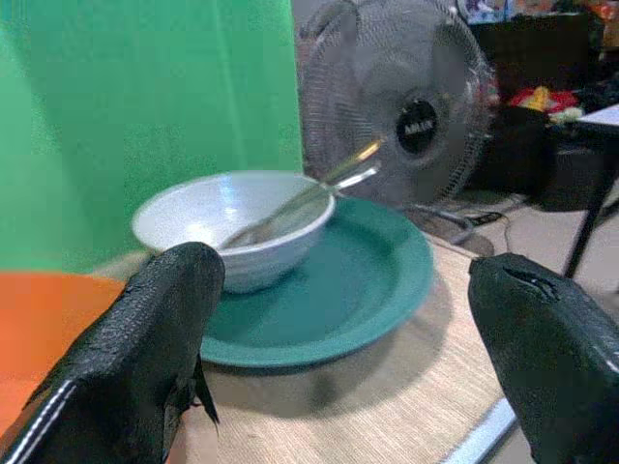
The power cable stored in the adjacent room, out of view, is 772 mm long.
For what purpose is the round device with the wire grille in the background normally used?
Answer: Circulating air for cooling
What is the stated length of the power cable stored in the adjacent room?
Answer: 772 mm
how far the teal plate located at (353, 290) from the white bowl located at (228, 217)
(in cm)
Answer: 12.5
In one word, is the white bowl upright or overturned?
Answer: Upright
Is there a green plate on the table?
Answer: Yes, there is.
Between the white bowl located at (228, 217) and the teal plate located at (353, 290), which is further from where the shot was taken?
Answer: white bowl
